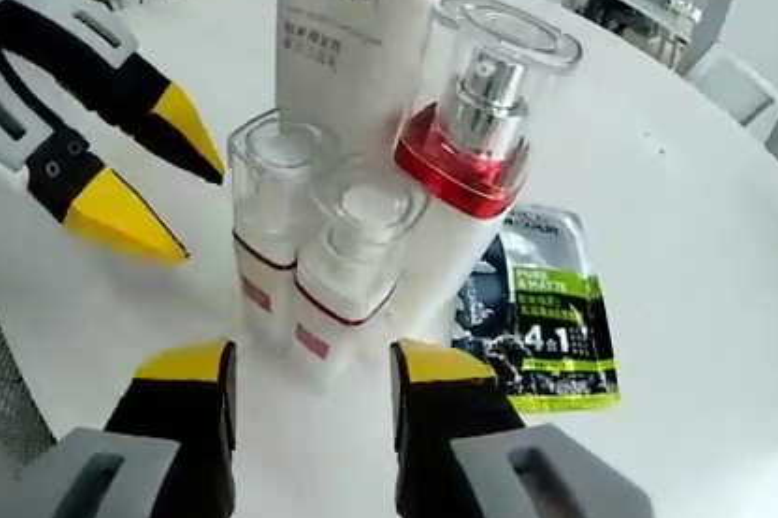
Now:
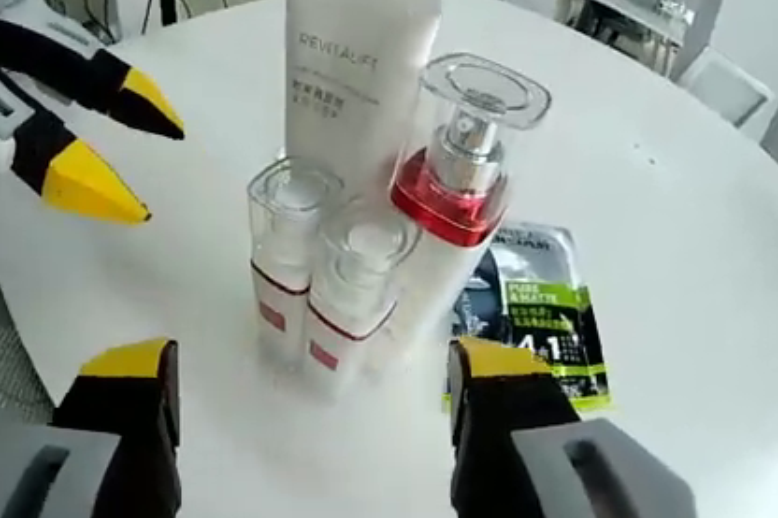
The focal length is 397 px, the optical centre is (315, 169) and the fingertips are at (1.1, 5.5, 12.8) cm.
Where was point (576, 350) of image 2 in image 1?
[586, 344]
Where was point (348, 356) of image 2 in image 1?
[341, 342]
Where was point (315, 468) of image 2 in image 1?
[303, 466]
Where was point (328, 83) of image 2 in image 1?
[324, 24]
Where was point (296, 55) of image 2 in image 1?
out of view
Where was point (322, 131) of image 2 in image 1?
[317, 80]
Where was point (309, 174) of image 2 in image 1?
[300, 128]
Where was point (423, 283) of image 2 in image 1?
[428, 261]
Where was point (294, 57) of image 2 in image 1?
out of view
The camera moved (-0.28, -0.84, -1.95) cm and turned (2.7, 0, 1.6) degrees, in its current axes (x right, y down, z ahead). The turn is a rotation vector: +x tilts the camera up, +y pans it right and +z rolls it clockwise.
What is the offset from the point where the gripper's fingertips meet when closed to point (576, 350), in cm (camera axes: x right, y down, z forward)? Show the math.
In image 1: (586, 344)
Lens distortion: too large to triangulate
Depth by eye ≈ 20.0 cm
Right of the camera ≈ 17.3 cm
Down from the camera ≈ 12.0 cm
From the fingertips = (right, down, depth) - fingertips = (17.3, 12.0, 20.0) - (1.1, 5.5, 12.8) = (16.2, 6.5, 7.2) cm
Between the fingers? no
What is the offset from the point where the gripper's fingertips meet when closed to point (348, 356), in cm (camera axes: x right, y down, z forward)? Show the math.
In image 1: (341, 342)
Lens distortion: too large to triangulate
Depth by eye ≈ 14.7 cm
Right of the camera ≈ 1.3 cm
Down from the camera ≈ 7.5 cm
From the fingertips = (right, down, depth) - fingertips = (1.3, 7.5, 14.7) - (1.1, 5.5, 12.8) = (0.2, 2.0, 1.9) cm
Between the fingers? no
